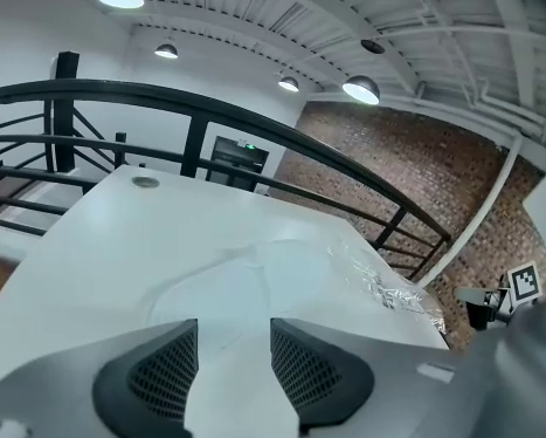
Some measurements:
For this image, determine the depth of the bag seen at x=387, y=286. Round it. Reply in plain English. Answer: Depth: 0.4 metres.
How far apart are the bag seen at x=387, y=286 and point x=249, y=156 in real space, point to point? Round it. Reply in plain English. Answer: Best guess: 6.5 metres.
Estimate the distance between the camera and point x=275, y=163. Round it. Reply in plain English. Answer: 6.9 metres.
Is point x=247, y=164 at less than 10 metres from the camera? Answer: yes
